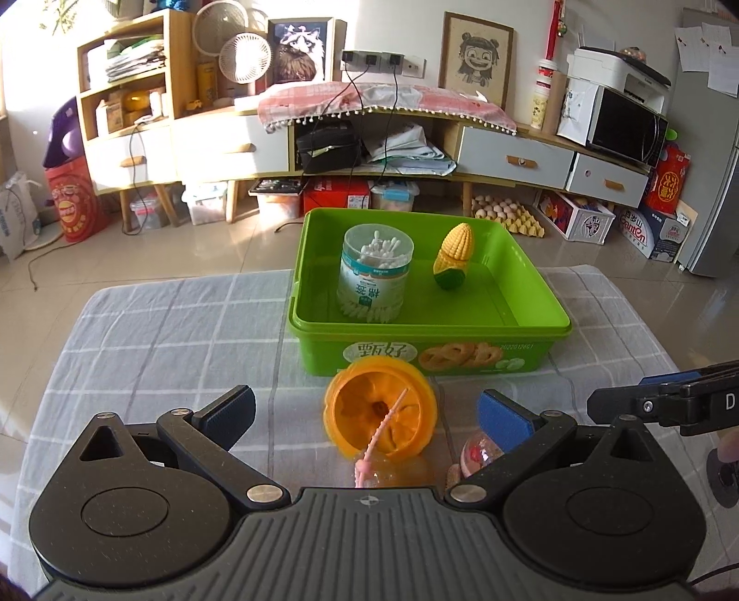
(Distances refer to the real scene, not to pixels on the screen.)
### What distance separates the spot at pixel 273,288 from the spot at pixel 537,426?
34.0 centimetres

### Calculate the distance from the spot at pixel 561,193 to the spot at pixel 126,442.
159.8 centimetres

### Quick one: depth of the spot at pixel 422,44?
100.1 centimetres

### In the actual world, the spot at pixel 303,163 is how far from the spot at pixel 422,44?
67.9 centimetres

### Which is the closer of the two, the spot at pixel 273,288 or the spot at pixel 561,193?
The spot at pixel 273,288

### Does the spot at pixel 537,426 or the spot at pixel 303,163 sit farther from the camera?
The spot at pixel 303,163

